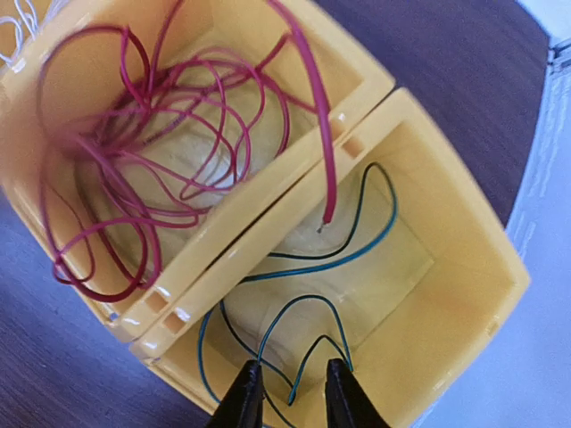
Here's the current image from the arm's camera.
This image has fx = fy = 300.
> Find the distance between the spot at pixel (471, 208) and the camera. Answer in inches. Tell me briefly.
Approximately 4.5 inches.
> Which sits in front relative to the camera, the spot at pixel (177, 333) or the spot at pixel (199, 380)? Tell me briefly.
The spot at pixel (177, 333).
> Estimate the distance from the camera to the spot at pixel (75, 101). Answer in inches. Answer in a sentence.
The depth is 4.6 inches.
